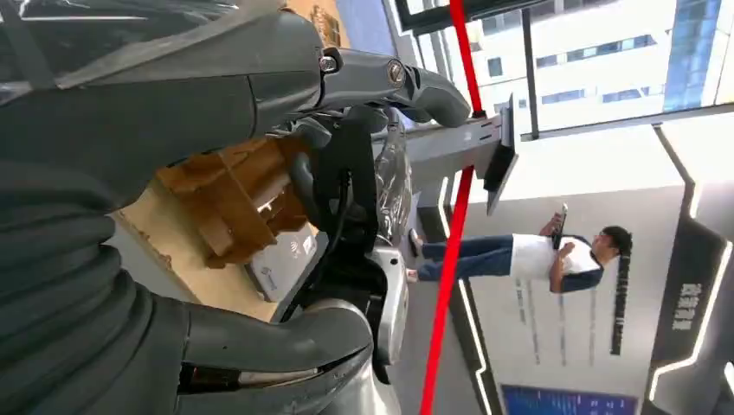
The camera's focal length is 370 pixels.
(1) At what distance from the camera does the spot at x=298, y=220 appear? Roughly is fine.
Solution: 43 centimeters
